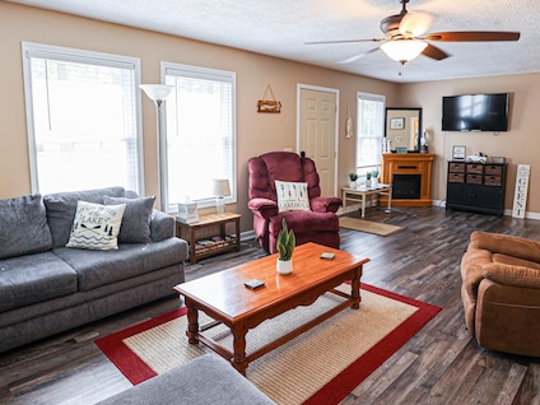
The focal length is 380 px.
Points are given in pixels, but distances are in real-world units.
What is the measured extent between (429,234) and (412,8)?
3.24 metres

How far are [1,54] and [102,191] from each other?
135 cm

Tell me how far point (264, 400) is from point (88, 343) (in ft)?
5.93

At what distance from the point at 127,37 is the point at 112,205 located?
1711 millimetres

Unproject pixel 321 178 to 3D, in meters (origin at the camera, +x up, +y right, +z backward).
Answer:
(0.40, 0.86, -6.17)

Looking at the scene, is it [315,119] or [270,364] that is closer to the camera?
[270,364]

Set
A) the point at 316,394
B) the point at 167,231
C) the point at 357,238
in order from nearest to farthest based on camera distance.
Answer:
the point at 316,394 → the point at 167,231 → the point at 357,238

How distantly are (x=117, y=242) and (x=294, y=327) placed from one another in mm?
1614

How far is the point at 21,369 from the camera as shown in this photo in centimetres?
243

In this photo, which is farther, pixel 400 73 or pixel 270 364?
pixel 400 73

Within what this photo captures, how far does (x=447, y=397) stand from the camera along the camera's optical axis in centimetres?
212

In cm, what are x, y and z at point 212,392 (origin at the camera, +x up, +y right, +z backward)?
(-67, -20, -141)

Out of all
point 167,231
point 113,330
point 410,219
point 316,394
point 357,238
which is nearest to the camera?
point 316,394

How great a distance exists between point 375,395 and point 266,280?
3.08 feet

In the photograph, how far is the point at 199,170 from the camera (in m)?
4.49

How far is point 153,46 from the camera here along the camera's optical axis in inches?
153

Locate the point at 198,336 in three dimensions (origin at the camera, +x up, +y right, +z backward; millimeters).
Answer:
(-889, -475, -2624)

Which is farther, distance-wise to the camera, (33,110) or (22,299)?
(33,110)

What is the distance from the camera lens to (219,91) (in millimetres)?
4532

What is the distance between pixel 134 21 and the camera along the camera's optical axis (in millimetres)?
3467

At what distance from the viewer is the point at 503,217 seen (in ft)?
20.7

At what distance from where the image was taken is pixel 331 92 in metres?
6.02

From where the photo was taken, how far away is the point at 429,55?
299cm
